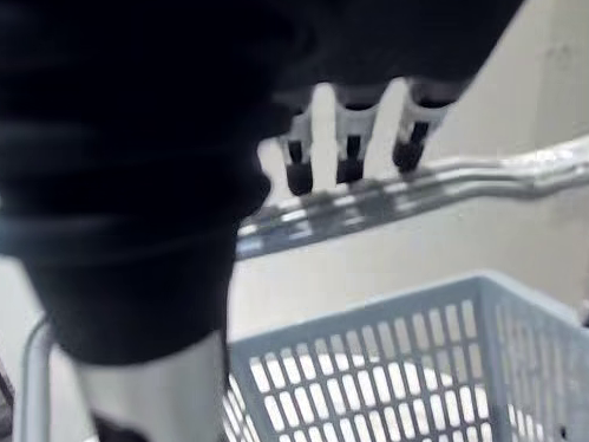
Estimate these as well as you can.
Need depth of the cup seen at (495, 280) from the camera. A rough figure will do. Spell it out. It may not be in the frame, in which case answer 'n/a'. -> n/a
